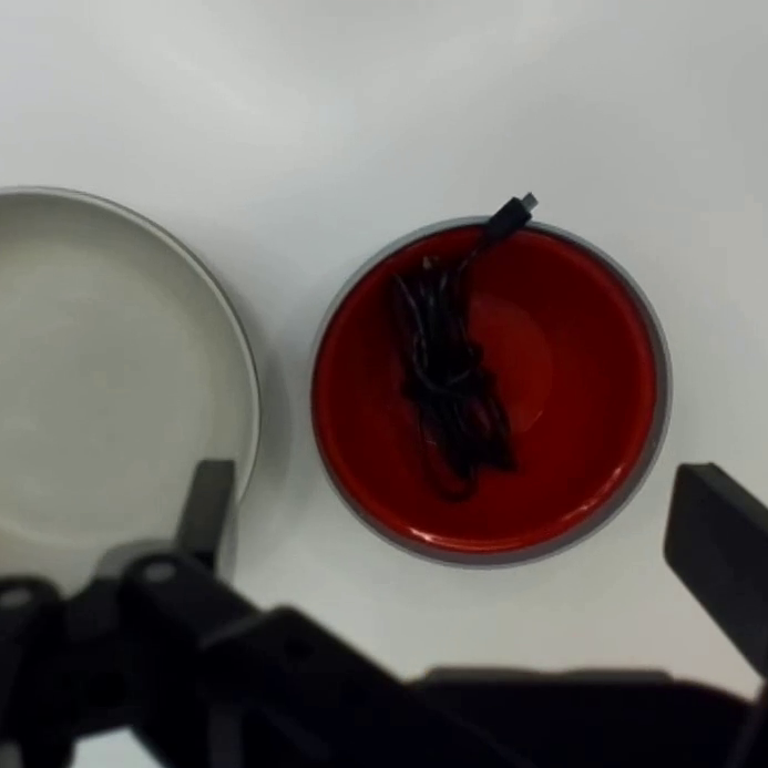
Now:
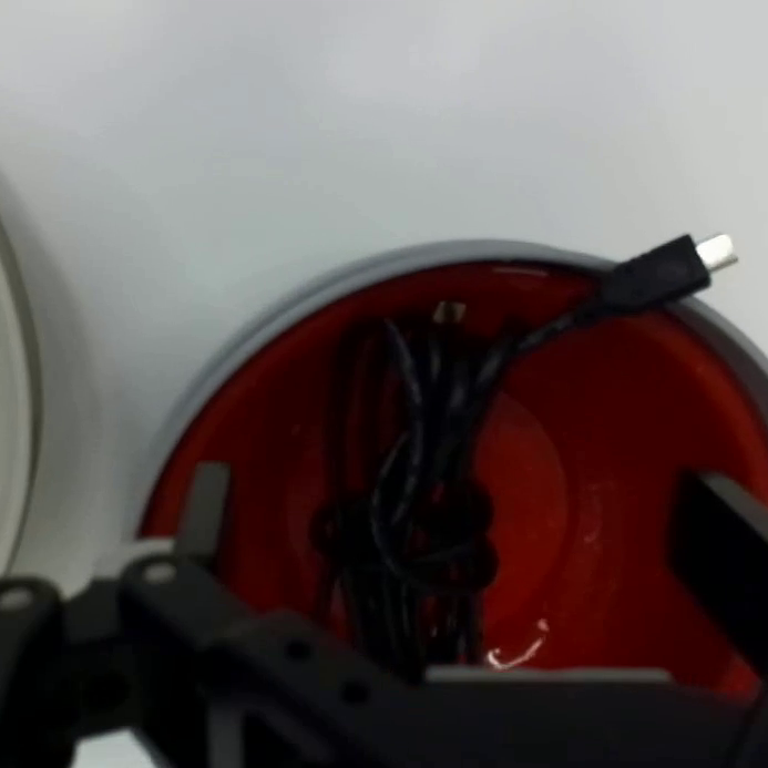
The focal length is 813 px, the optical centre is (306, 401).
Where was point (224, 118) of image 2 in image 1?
[302, 192]
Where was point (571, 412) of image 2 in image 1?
[524, 291]
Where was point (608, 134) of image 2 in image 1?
[512, 133]
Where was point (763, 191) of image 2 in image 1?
[617, 134]
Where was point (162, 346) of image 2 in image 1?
[301, 317]
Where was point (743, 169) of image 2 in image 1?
[600, 126]
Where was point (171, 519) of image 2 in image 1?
[322, 388]
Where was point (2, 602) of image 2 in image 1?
on the gripper
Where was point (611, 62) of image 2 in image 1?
[500, 96]
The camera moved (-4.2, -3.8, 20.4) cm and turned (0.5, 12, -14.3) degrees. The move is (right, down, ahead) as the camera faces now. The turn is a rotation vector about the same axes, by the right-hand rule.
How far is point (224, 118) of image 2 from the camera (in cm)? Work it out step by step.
Same point in image 1: (302, 192)
Lens distortion: small
With the camera's turn undone = (302, 192) rotated by (-0.5, -12, 14.3) degrees = (183, 180)
Parallax in y = 180 − 118 = 62 px
Pixels from centre = 180 − 401 = -221 px
Depth = (focal length × move down − pixels from centre × move ahead) ÷ parallax = (813 × (-3.8) − (-221) × 20.4) ÷ 62 = (-3089.4 − (-4508.4)) ÷ 62 = 1419 ÷ 62 = 22.9 cm
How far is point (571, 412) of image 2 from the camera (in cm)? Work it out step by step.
Same point in image 1: (524, 291)
Lens distortion: small
With the camera's turn undone = (524, 291) rotated by (-0.5, -12, 14.3) degrees = (369, 336)
Parallax in x = 369 − 571 = -202 px
Pixels from centre = 369 − 306 = 63 px
Depth = (focal length × move right − pixels from centre × move ahead) ÷ parallax = (813 × (-4.2) − 63 × 20.4) ÷ (-202) = (-3414.6 − 1285.2) ÷ (-202) = -4699.8 ÷ (-202) = 23.3 cm
